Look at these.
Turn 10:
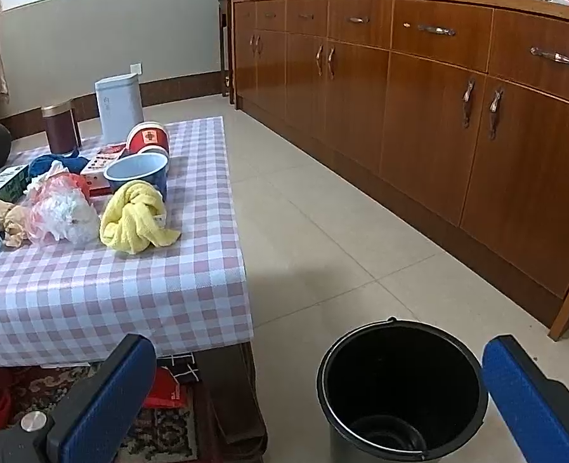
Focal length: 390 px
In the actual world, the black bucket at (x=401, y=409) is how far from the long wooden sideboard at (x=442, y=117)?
They're about 0.754 m apart.
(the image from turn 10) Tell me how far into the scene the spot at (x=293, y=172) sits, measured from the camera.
Estimated at 1.628 m.
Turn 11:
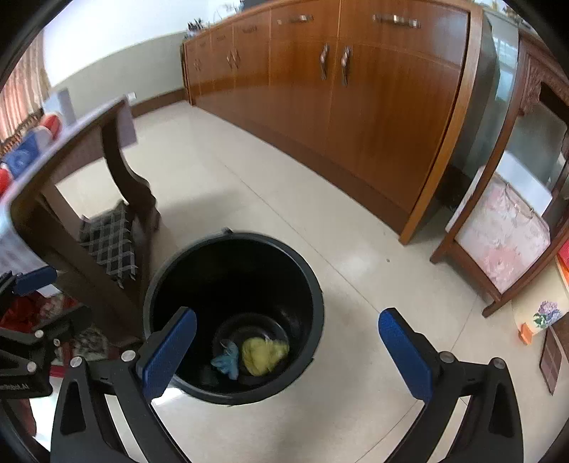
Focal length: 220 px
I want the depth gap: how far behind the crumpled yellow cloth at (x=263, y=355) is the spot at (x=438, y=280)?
0.168 m, approximately.
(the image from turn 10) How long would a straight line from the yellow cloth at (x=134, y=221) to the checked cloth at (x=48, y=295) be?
Around 0.119 m.
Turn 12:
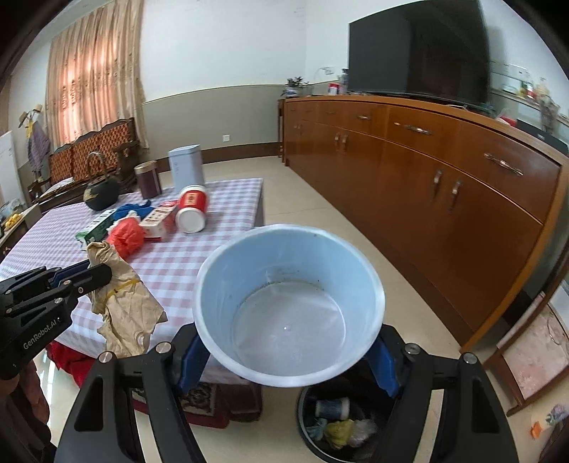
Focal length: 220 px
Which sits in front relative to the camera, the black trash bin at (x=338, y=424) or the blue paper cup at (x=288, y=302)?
The blue paper cup.
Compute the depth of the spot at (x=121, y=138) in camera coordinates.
I'd estimate 1.777 m.
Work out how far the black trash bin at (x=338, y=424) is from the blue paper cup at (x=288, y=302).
Approximately 0.528 m.
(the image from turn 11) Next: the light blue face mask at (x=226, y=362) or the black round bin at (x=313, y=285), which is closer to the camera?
The black round bin, by the look of it.
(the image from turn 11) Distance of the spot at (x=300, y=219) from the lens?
I'd say 0.689 m.
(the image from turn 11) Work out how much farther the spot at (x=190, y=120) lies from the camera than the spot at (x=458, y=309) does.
Around 0.930 m, I think.
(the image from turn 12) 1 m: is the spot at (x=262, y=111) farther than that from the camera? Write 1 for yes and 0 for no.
1
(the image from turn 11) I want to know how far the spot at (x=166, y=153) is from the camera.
Maybe 1.038 m.
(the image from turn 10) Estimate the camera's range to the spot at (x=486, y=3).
The depth is 0.713 m.
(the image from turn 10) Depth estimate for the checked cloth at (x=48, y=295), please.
0.339 m from the camera.
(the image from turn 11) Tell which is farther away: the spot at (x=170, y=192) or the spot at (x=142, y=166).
I think the spot at (x=142, y=166).
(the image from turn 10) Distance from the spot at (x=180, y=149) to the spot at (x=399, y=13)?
Roughly 0.804 m.
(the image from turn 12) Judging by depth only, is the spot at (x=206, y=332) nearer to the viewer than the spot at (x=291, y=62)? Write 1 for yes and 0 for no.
1
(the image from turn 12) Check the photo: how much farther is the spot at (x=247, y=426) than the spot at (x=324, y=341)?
0.328 m more distance.
